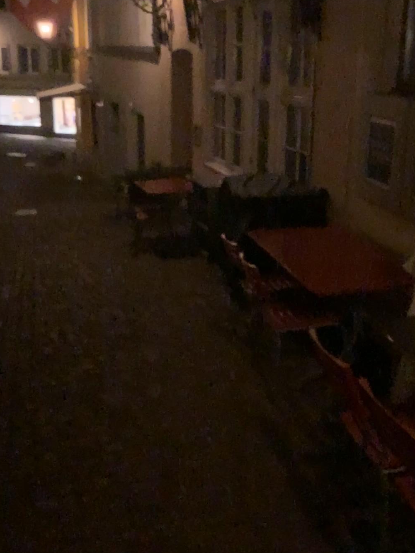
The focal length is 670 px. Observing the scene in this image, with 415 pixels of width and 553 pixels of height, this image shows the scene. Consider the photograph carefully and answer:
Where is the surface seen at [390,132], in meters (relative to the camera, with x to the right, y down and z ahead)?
(1.18, -0.93, 4.20)

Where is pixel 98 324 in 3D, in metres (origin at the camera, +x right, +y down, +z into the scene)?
(-0.81, 0.36, 5.06)

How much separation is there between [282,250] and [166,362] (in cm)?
103

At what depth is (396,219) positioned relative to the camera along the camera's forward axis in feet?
13.8

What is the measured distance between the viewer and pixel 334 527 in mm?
2562

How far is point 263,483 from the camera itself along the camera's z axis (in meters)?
2.88

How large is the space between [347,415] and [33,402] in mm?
2085

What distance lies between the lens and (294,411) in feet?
11.6

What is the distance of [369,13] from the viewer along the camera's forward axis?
4.70 m

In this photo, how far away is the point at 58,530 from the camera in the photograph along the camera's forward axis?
8.69 ft

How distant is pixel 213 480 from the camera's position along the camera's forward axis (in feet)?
9.61

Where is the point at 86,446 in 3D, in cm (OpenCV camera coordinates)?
(-58, 81, 329)

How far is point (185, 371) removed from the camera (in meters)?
4.15

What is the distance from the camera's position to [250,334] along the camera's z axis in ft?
15.2
